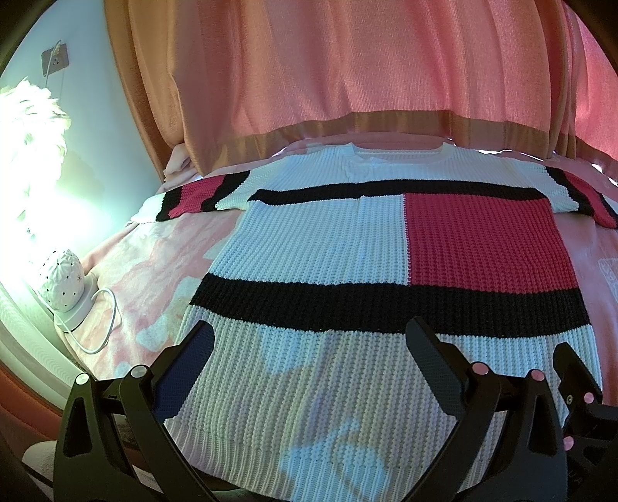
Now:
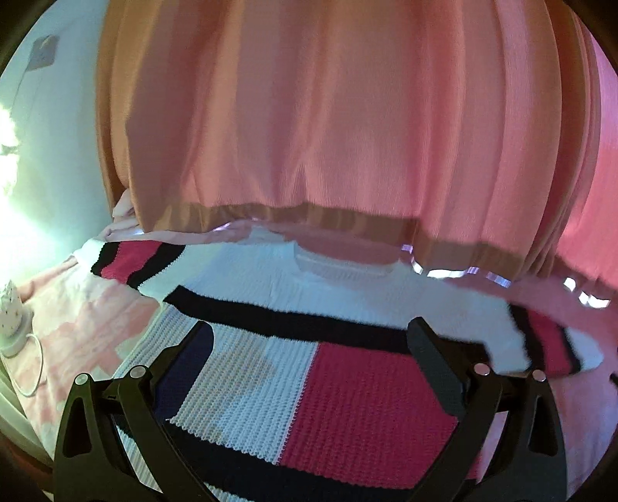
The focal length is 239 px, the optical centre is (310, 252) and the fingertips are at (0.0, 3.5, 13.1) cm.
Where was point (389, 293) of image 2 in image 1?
[446, 162]
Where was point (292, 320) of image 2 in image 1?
[374, 185]
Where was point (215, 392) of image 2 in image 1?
[325, 245]
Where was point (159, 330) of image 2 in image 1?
[250, 222]
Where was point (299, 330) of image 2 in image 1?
[383, 189]
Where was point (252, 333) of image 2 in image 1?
[343, 198]
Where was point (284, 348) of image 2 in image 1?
[376, 202]
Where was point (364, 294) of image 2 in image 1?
[426, 165]
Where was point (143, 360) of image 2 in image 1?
[238, 249]
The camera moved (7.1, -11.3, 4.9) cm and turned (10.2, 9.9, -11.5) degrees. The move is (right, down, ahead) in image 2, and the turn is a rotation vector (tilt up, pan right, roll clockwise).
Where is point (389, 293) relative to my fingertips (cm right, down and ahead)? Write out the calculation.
Same point in image 1: (446, 162)
Lens distortion: too large to triangulate
Depth by eye ~ 36.1 cm
Right of the camera ~ 12.5 cm
Down from the camera ~ 6.6 cm
Offset = (right, down, depth) - fingertips = (12.5, 6.6, 36.1) - (0.0, 3.5, 13.1) = (12.5, 3.1, 23.0) cm
Between the fingers? no
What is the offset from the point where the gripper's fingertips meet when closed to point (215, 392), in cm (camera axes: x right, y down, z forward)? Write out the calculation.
Same point in image 1: (325, 245)
Lens distortion: too large to triangulate
Depth by eye ~ 20.8 cm
Right of the camera ~ -10.2 cm
Down from the camera ~ 15.0 cm
Offset = (right, down, depth) - fingertips = (-10.2, 15.0, 20.8) - (0.0, 3.5, 13.1) = (-10.2, 11.5, 7.7) cm
Between the fingers? no
